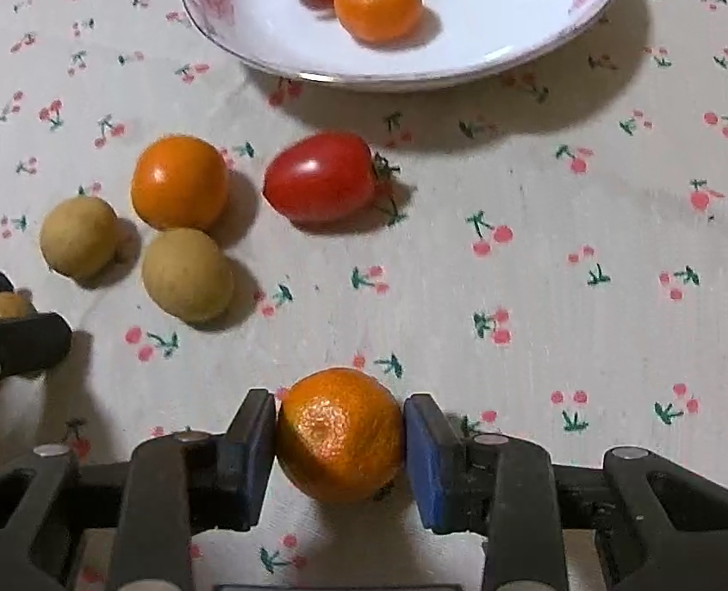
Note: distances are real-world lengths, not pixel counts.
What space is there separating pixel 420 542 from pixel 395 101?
0.516ft

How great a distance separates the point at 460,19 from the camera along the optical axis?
9.71 inches

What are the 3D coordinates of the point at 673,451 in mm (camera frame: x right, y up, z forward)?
(89, -45, 167)

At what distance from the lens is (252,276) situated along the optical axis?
0.693 feet

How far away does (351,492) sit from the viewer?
0.445 ft

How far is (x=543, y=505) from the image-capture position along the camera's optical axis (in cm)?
8.0

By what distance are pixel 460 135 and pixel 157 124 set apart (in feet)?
0.40

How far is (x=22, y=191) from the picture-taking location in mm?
244

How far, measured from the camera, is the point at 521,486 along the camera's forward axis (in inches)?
3.35

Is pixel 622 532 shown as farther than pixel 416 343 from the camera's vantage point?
No

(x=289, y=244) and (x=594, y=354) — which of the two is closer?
(x=594, y=354)

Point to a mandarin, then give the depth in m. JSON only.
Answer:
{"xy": [341, 435], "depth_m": 0.134}

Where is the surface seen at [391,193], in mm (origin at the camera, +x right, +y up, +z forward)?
(10, 35, 219)

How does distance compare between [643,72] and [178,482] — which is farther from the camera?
[643,72]

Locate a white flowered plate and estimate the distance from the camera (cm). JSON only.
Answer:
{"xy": [502, 3], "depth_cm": 24.8}

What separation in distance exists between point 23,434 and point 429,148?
174mm

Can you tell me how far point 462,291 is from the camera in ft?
0.65

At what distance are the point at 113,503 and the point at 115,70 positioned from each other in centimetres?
23.8

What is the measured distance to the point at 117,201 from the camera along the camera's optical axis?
234 mm
